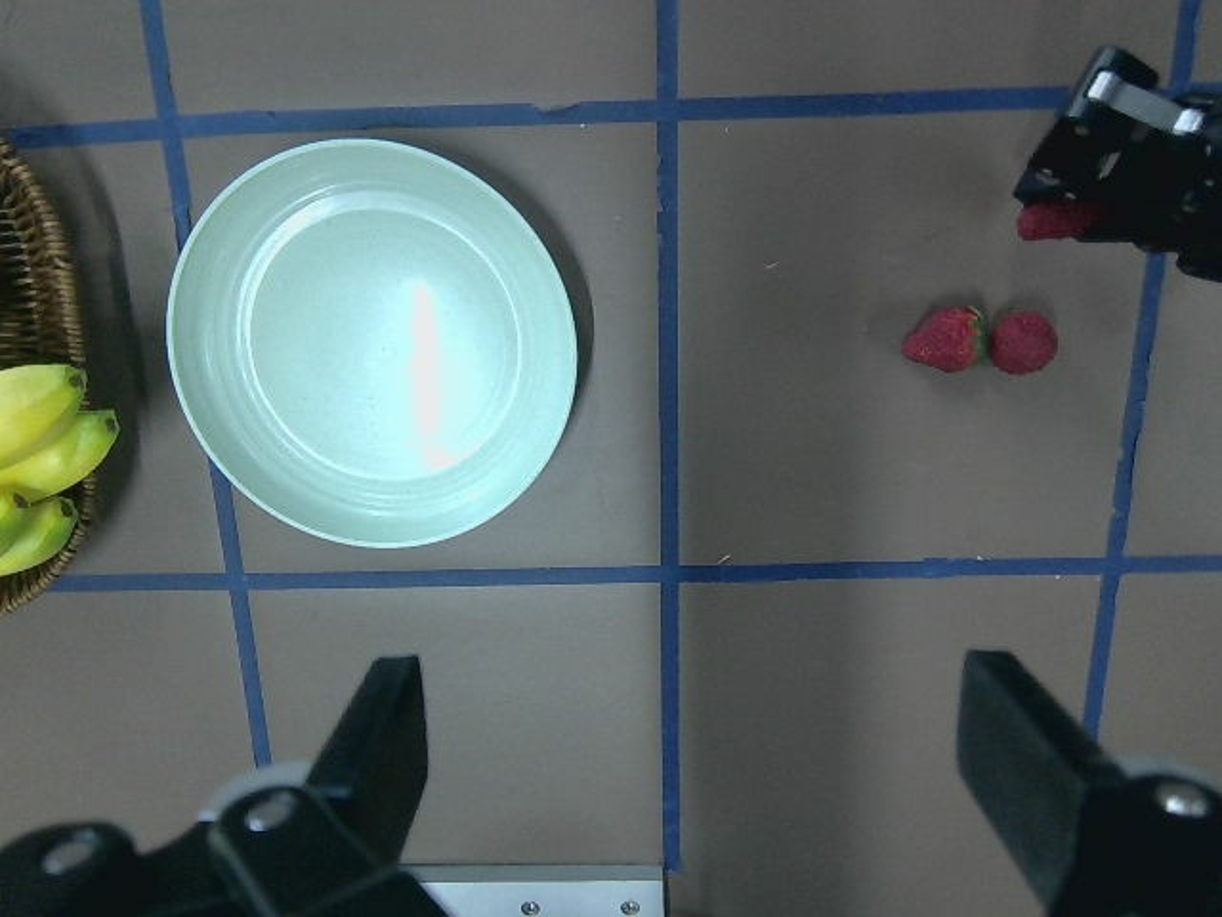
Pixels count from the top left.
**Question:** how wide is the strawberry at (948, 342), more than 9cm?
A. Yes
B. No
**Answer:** B. No

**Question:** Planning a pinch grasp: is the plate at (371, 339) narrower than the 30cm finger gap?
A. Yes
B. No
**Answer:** A. Yes

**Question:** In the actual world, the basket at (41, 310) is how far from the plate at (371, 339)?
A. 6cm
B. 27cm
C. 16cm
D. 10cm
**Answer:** C. 16cm

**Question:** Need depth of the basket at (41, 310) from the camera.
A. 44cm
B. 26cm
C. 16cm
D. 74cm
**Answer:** A. 44cm

